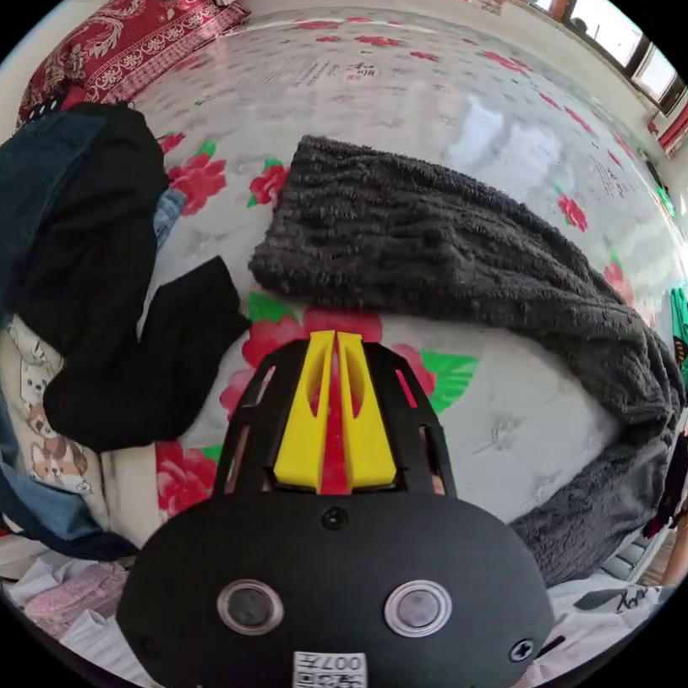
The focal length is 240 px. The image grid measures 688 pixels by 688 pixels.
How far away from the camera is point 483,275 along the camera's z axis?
0.20 meters

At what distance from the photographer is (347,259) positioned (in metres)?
0.21

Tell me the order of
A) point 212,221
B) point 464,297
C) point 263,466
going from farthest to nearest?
1. point 212,221
2. point 464,297
3. point 263,466

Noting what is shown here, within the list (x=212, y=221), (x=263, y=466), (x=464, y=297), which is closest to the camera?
(x=263, y=466)

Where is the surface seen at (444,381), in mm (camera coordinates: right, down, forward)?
(101, 38, 227)

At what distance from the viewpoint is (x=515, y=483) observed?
0.688 ft

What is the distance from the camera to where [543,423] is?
0.22m

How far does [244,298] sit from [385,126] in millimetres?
346

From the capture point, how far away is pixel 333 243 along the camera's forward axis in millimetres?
213

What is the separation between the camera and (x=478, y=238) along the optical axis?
0.20 metres

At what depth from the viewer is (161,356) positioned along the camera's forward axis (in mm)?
180

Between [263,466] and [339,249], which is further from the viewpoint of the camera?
[339,249]

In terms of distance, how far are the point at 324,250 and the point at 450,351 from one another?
0.16m

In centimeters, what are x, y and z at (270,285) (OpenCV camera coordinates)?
(-6.9, -5.5, 21.1)

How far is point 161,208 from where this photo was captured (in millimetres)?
232

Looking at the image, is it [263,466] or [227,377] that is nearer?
[263,466]

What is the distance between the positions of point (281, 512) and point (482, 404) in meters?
0.24

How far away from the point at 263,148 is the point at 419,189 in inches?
9.79

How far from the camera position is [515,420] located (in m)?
0.22

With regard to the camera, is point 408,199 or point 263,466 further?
point 408,199

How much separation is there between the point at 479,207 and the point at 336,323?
210mm

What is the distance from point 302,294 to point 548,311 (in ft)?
0.84

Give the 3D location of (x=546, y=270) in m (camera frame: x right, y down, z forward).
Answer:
(0.226, -0.078, 0.200)
